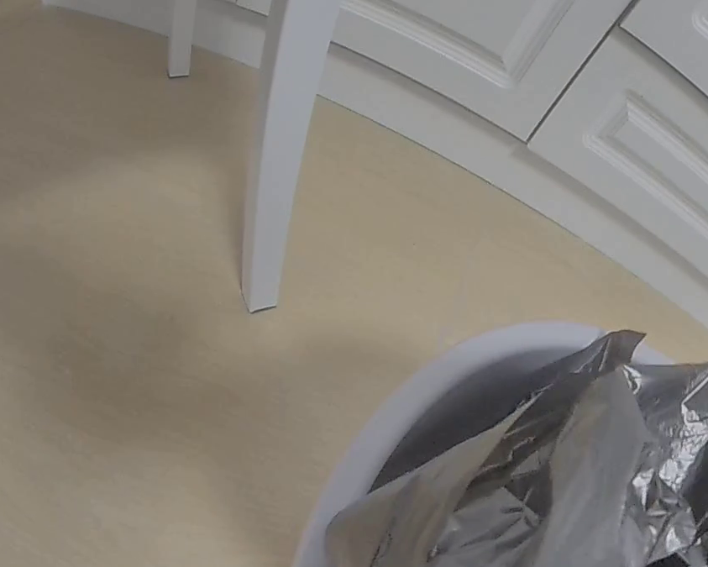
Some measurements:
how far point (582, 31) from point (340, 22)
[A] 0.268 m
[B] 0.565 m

A

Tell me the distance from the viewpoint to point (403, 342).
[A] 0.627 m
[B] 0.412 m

B

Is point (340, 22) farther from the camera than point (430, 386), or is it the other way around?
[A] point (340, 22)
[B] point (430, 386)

A

